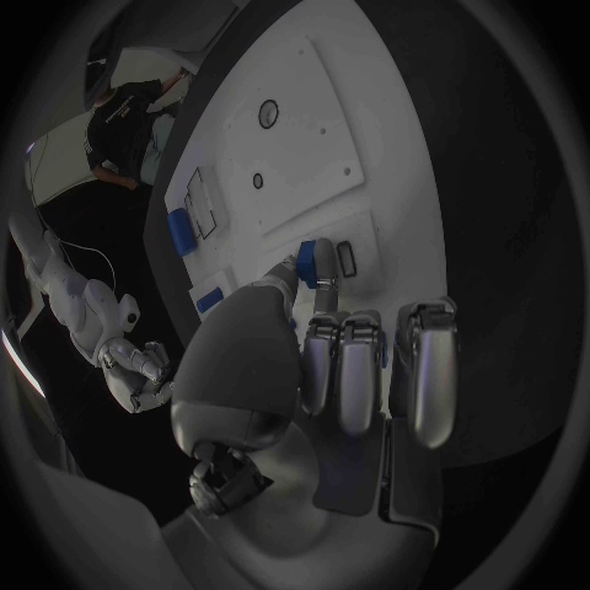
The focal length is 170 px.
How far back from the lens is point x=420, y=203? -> Roughly 9.3cm from the viewpoint.
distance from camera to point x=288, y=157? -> Somewhere near 12.0cm.
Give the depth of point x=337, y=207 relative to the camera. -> I'd estimate 12.5cm.
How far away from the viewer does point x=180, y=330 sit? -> Roughly 48.9cm.
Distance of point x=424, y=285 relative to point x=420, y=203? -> Estimated: 5.2cm.
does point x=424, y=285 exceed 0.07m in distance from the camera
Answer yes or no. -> yes
